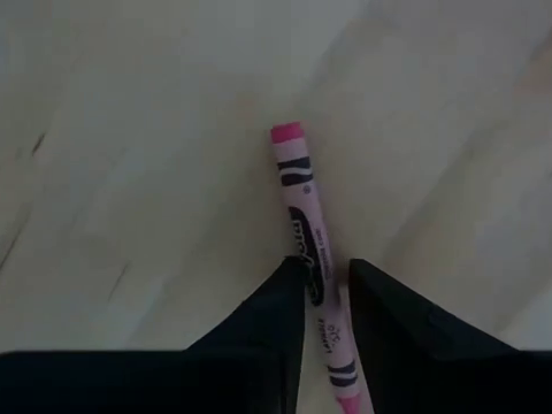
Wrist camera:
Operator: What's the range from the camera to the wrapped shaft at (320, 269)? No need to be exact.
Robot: It's 10 centimeters away.
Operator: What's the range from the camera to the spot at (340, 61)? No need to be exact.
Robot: It's 9 centimeters away.
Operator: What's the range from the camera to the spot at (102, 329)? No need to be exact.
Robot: It's 11 centimeters away.
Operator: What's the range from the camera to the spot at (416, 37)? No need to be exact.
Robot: It's 9 centimeters away.
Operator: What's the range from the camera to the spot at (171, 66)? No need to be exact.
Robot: It's 9 centimeters away.
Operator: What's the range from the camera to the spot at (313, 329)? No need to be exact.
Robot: It's 11 centimeters away.
